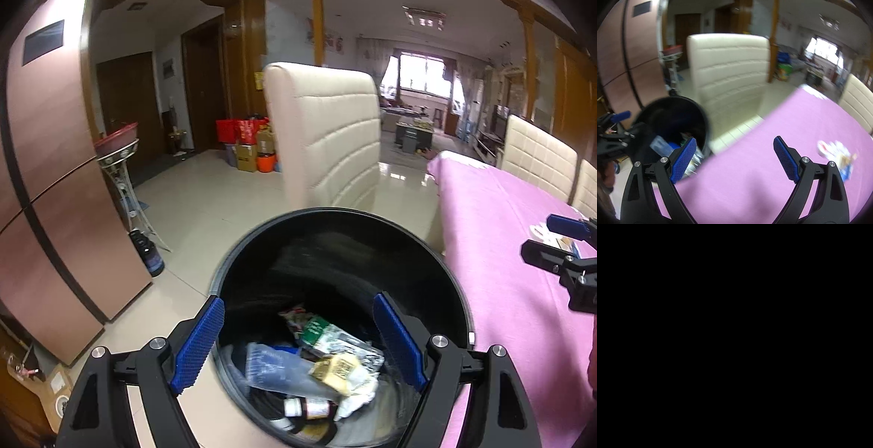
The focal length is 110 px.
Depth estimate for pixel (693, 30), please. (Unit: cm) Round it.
Depth: 281 cm.
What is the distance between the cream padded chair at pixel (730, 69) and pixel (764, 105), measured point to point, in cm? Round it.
roughly 133 cm
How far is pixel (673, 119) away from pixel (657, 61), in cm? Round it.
Just about 102 cm.
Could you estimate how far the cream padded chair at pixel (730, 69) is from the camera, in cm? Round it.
About 39 cm from the camera.
